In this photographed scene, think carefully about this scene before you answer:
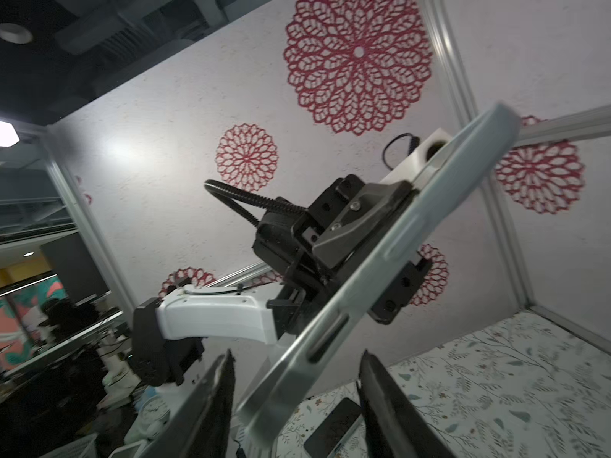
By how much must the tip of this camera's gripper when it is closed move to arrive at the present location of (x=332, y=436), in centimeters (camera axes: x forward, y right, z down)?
(48.1, 6.1, 37.8)

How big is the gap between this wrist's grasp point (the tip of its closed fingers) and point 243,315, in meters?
0.24

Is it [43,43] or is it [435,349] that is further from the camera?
[43,43]

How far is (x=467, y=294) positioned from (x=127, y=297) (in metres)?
0.97

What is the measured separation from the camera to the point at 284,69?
2.118ft

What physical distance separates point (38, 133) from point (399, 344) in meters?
1.12

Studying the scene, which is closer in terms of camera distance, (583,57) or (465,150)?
(465,150)

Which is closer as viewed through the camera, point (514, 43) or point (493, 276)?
point (514, 43)

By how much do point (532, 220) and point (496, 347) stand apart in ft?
0.95

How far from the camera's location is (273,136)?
67.1 centimetres

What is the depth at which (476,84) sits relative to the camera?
0.60 metres

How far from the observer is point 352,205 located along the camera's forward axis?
18.9 centimetres

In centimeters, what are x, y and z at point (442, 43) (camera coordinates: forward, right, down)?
(62.1, 33.2, -42.3)

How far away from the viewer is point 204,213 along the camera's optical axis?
704mm

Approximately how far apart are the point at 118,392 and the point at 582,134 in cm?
170.0

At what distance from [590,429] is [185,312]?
637 mm

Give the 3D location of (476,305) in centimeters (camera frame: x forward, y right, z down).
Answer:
(74.4, 48.1, 20.2)

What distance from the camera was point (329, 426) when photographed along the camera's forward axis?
0.60 metres

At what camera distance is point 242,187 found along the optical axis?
0.69 metres

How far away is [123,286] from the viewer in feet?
2.40

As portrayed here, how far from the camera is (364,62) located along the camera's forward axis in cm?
64.4

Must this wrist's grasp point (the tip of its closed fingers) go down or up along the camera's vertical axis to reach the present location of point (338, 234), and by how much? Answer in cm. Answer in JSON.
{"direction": "up", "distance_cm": 4.5}

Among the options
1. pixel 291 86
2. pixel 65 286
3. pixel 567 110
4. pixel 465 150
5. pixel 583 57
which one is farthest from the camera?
pixel 65 286

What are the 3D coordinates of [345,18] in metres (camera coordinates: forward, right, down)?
(0.629, 0.099, -0.493)

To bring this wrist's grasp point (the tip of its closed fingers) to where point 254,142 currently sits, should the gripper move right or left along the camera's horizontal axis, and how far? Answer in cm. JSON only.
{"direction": "left", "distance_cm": 13.3}

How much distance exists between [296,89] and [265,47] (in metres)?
0.12

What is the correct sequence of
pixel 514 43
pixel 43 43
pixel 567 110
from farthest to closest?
pixel 43 43 > pixel 514 43 > pixel 567 110
